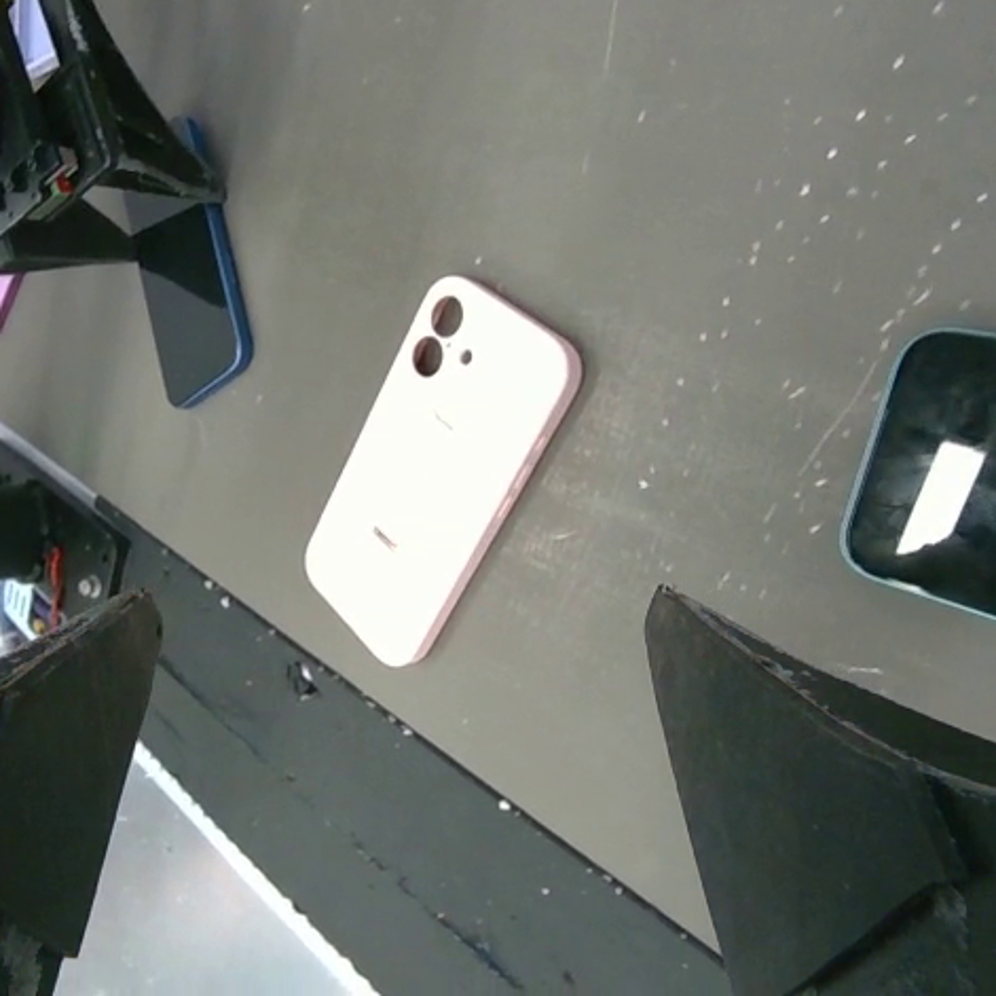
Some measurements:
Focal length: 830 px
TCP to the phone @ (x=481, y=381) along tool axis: 5.9 inches.
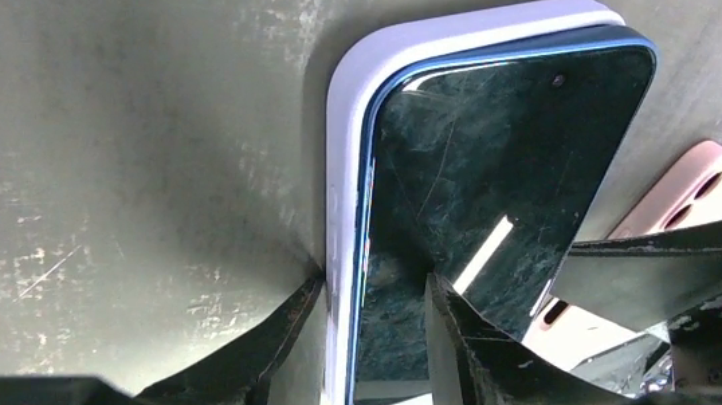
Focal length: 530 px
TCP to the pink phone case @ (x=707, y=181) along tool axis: 3.1 inches.
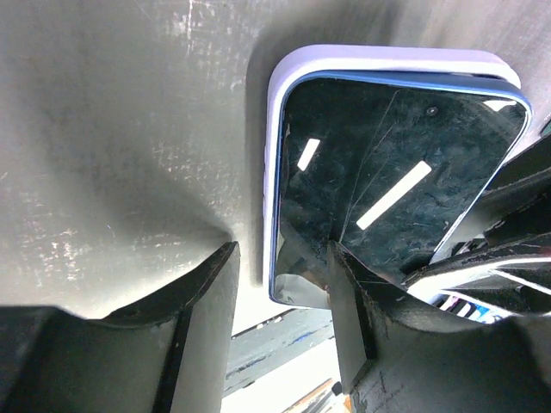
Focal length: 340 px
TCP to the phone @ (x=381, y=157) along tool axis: 0.2 inches.
